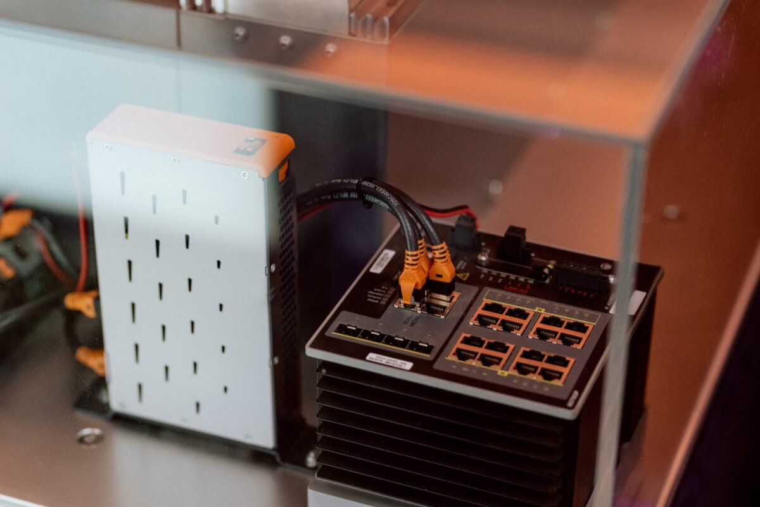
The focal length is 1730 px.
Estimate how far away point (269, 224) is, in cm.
93.1
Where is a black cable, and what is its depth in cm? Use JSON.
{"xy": [368, 195], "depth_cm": 93.8}
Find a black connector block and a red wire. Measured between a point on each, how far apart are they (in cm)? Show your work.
Black connector block: pixel (581, 279), depth ≈ 93.0 cm
Red wire: pixel (81, 235), depth ≈ 98.8 cm
Gap across the image ≈ 28.0 cm
Depth gap = 98.8 − 93.0 = 5.8 cm
Total distance = √(gap across the image² + depth gap²) = √(28.0² + 5.8²) = 28.6 cm
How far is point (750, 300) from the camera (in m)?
1.207
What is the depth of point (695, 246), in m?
1.032
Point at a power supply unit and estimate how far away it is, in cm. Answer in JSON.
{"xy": [199, 275], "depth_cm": 95.6}
